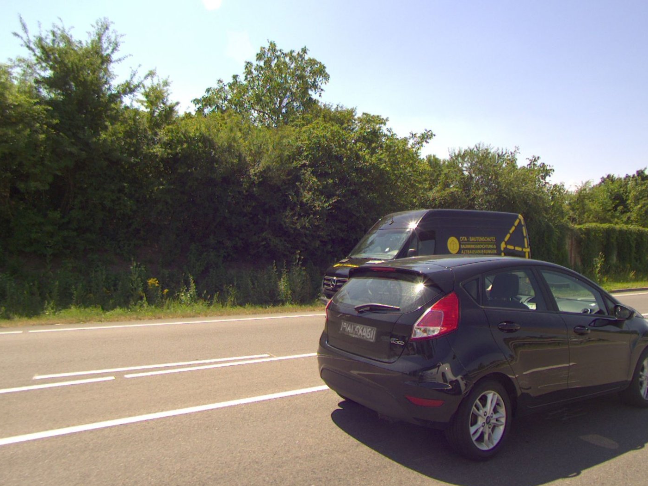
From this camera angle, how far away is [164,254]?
49.5 ft

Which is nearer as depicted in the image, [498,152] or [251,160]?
[251,160]

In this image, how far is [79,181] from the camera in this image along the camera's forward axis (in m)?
13.9

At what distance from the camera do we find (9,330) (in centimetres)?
789

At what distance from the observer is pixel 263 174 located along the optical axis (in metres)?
16.0

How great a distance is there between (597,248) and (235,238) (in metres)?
18.7

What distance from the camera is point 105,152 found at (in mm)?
14513

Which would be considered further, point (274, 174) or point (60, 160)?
point (274, 174)

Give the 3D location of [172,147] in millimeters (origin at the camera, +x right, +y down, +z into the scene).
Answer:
(-4774, -2892, 14100)

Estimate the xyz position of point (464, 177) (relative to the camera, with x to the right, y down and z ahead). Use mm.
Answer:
(6821, -3088, 22825)

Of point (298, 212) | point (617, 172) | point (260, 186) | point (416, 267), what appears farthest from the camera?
point (617, 172)

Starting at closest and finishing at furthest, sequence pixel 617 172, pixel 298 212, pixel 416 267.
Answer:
pixel 416 267, pixel 298 212, pixel 617 172

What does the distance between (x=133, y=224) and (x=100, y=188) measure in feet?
4.84

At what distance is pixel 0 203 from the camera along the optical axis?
12997 millimetres

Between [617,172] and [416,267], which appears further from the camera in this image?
[617,172]

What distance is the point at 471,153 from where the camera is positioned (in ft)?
74.1

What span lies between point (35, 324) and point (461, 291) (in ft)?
27.4

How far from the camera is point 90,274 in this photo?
1320 centimetres

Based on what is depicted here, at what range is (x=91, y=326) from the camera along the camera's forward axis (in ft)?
27.9

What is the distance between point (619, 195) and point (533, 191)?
2520 cm

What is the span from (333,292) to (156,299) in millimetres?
10780

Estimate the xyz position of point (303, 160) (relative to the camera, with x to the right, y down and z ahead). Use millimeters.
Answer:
(-848, -3137, 18016)

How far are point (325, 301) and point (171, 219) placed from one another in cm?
1321
